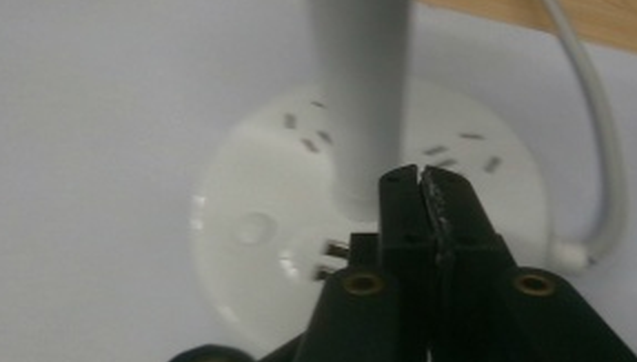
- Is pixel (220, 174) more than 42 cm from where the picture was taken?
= no
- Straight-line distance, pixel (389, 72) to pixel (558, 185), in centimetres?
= 11.5
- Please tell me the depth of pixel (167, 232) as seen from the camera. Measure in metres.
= 0.194
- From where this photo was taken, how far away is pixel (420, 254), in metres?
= 0.077
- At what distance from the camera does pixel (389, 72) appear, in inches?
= 4.2
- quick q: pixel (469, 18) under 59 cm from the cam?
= yes
